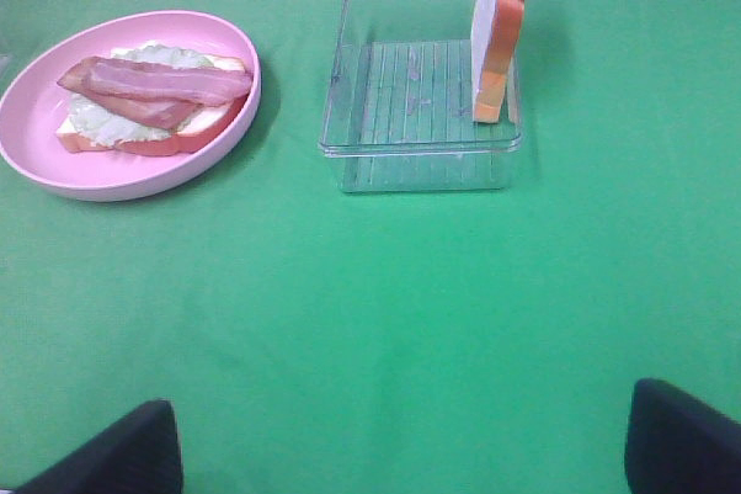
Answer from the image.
Prompt: To slide the bacon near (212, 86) toward the centre of the photo, which side of it should I push, right or left?
Response: left

Prompt: To blur out the bacon for privacy, which half of the image should I blur, right or left?
Response: left

